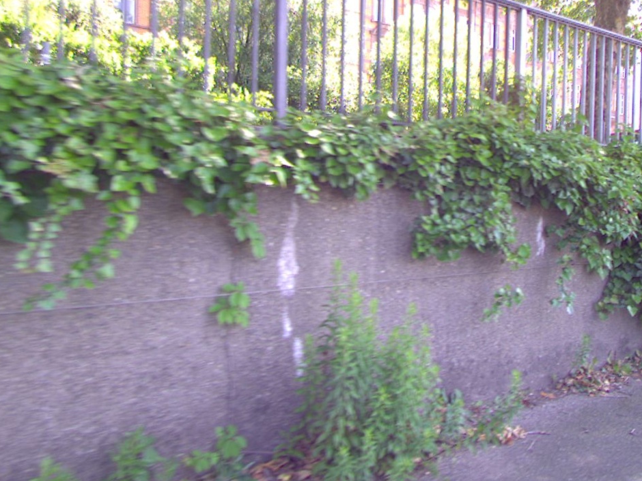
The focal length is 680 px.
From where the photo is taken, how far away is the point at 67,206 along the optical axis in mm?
2562

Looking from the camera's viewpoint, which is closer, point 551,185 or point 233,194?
point 233,194

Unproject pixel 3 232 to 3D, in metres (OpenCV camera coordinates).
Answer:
(-1.15, -0.03, 2.59)

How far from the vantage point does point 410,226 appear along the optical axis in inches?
150

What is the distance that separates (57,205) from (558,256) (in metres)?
3.42

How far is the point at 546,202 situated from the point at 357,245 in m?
1.59

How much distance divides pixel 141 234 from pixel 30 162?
21.9 inches

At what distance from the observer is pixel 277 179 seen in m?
2.90

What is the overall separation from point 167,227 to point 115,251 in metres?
0.24

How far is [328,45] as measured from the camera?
360 centimetres

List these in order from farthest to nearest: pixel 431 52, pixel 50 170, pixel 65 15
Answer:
1. pixel 431 52
2. pixel 65 15
3. pixel 50 170

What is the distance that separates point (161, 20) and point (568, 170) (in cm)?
262

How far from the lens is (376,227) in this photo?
374 centimetres

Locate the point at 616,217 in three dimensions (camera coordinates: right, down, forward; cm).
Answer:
(222, -17, 492)

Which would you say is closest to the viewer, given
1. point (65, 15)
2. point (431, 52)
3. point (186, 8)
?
point (65, 15)

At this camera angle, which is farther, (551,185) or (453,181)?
(551,185)

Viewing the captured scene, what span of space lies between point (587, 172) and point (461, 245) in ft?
3.46

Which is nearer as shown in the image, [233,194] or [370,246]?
[233,194]

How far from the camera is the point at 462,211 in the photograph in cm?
389

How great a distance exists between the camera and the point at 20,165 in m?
2.42

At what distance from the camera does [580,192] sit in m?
4.61

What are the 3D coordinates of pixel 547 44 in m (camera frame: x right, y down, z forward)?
(1.66, -1.39, 4.78)

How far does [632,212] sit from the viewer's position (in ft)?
15.3
